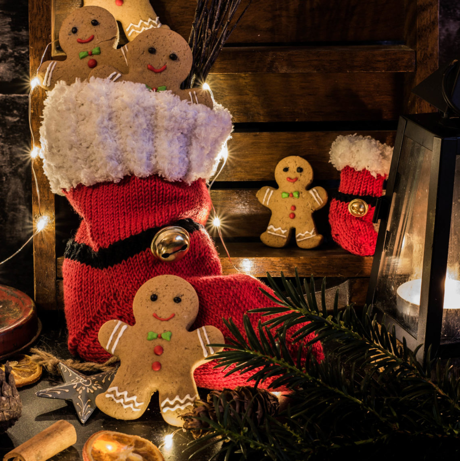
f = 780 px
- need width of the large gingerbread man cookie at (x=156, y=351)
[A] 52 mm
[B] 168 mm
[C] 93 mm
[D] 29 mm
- C
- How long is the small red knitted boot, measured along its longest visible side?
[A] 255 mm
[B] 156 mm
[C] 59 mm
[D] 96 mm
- D
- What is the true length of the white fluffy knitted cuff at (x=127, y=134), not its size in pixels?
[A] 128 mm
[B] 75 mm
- A
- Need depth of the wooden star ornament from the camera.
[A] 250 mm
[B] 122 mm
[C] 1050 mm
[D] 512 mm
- D
